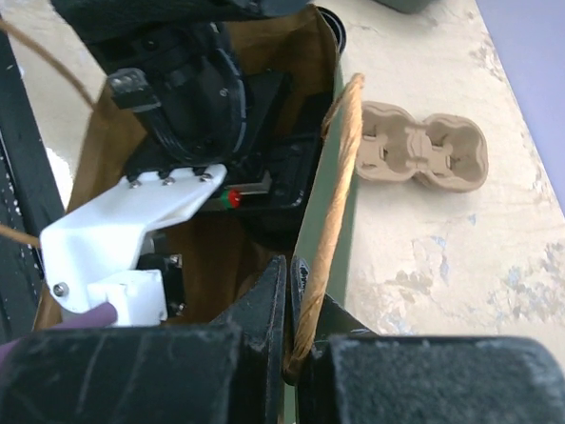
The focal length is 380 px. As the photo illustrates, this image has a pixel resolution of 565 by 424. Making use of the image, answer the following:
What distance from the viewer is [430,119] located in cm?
50.2

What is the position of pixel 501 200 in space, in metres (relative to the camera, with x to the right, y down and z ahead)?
(0.346, -0.018, 0.578)

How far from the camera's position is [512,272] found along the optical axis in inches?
22.02

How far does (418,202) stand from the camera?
540mm

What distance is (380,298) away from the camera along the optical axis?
0.500m

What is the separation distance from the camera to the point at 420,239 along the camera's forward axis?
53.1 cm

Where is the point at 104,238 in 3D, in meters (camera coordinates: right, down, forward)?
(-0.066, 0.010, 0.140)

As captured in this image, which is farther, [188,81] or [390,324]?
[390,324]

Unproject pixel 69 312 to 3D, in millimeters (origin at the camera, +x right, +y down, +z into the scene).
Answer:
(-85, 40, 150)

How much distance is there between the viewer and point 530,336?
547 millimetres

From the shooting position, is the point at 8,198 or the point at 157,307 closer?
the point at 157,307

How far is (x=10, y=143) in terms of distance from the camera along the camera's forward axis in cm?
42.8

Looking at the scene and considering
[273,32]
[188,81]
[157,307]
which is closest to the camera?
[157,307]

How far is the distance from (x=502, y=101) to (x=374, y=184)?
29.2 cm

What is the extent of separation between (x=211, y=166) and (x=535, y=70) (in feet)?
2.073

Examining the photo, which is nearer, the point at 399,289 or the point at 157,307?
the point at 157,307

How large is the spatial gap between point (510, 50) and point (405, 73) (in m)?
0.199

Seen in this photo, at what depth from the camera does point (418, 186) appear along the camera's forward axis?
545 mm

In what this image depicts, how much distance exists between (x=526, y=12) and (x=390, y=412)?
73.3cm

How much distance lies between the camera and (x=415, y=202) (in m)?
0.539

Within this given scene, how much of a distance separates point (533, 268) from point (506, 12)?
1.359 feet

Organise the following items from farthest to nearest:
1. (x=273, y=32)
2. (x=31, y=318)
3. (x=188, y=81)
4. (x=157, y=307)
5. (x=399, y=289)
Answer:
(x=399, y=289), (x=31, y=318), (x=273, y=32), (x=188, y=81), (x=157, y=307)

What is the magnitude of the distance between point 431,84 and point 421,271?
0.962 feet
